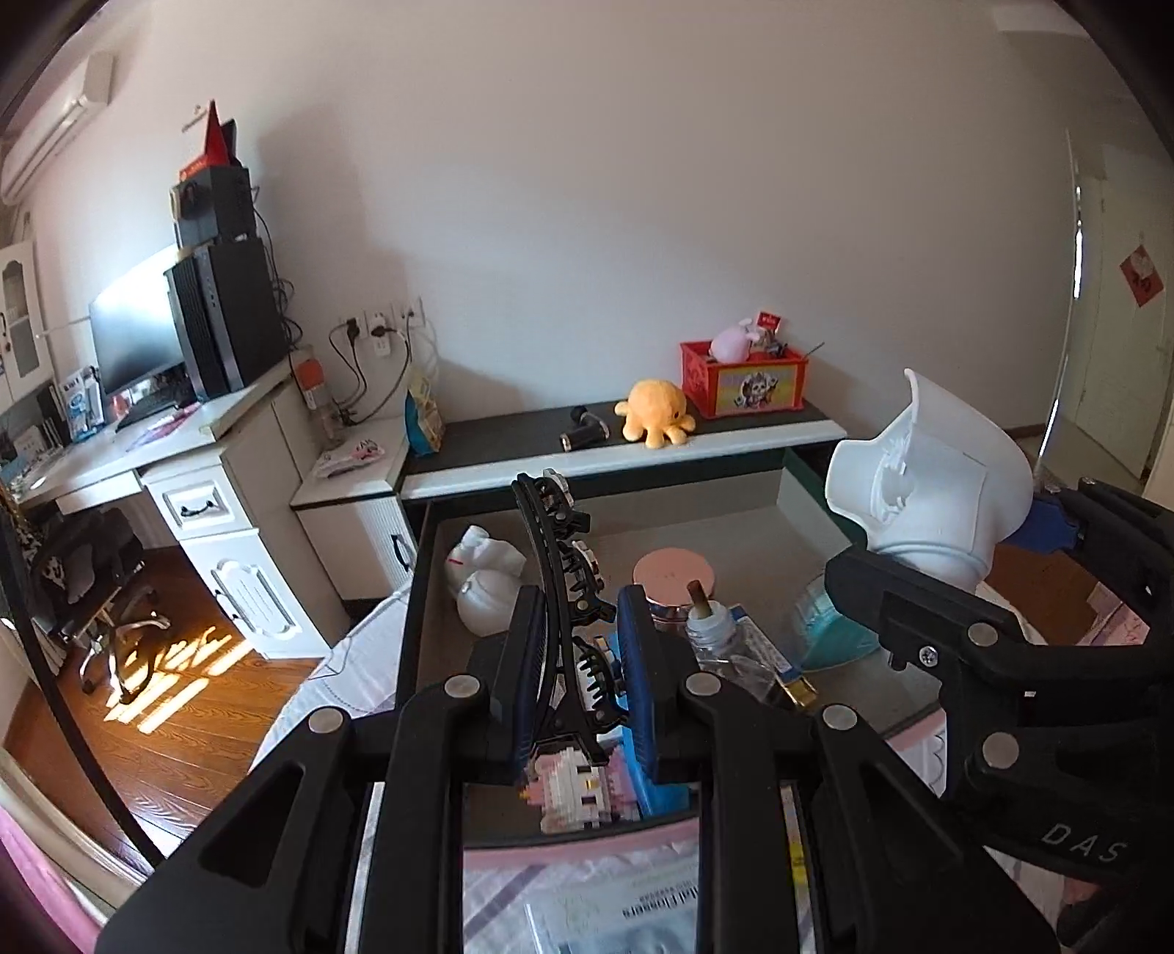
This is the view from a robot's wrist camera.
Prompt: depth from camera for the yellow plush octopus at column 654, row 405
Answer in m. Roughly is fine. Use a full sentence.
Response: Measured from the camera, the yellow plush octopus at column 654, row 405 is 1.05 m away.

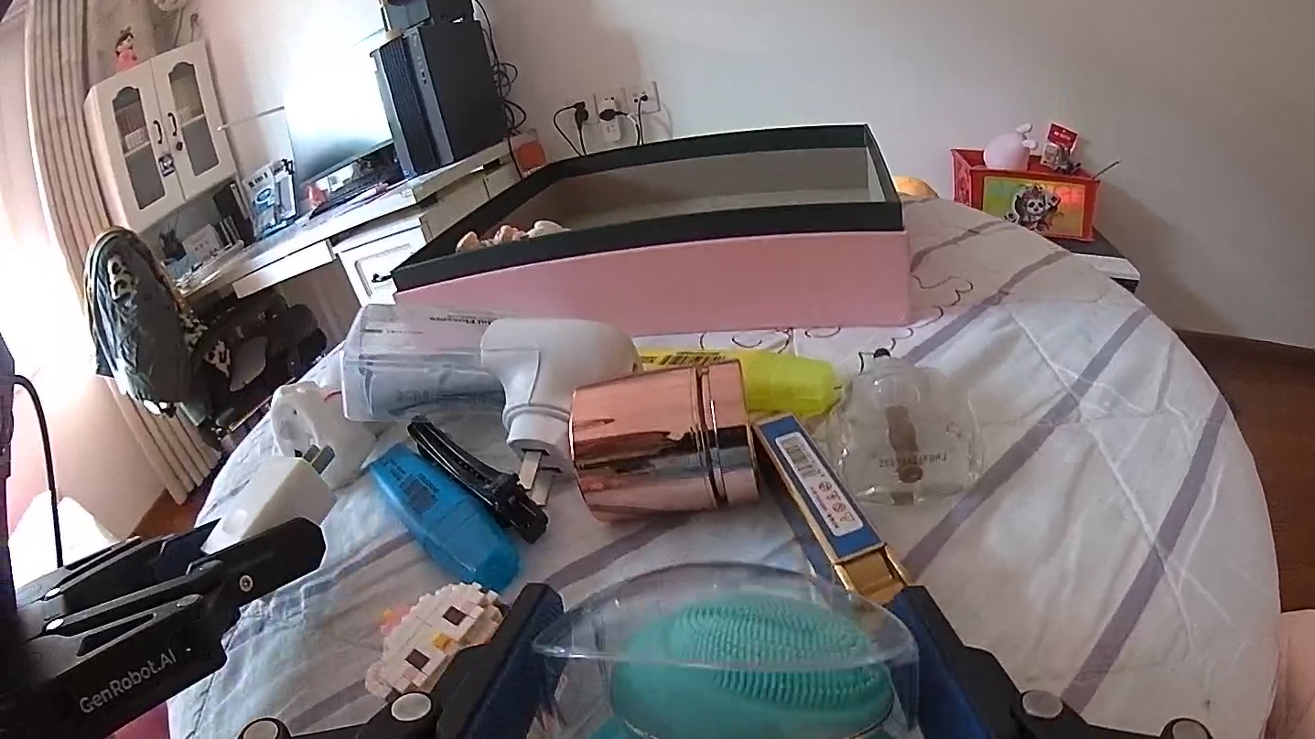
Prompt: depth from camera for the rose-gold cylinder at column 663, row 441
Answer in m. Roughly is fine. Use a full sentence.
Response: Measured from the camera, the rose-gold cylinder at column 663, row 441 is 0.15 m away.

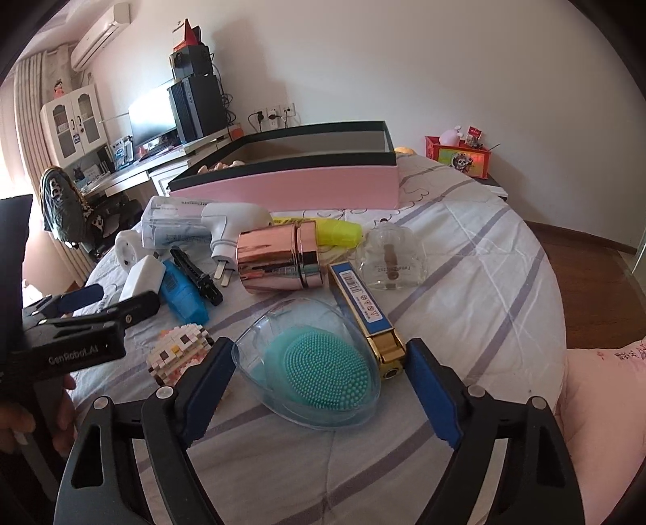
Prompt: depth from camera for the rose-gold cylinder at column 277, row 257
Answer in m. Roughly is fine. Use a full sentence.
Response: Measured from the camera, the rose-gold cylinder at column 277, row 257 is 0.14 m away.

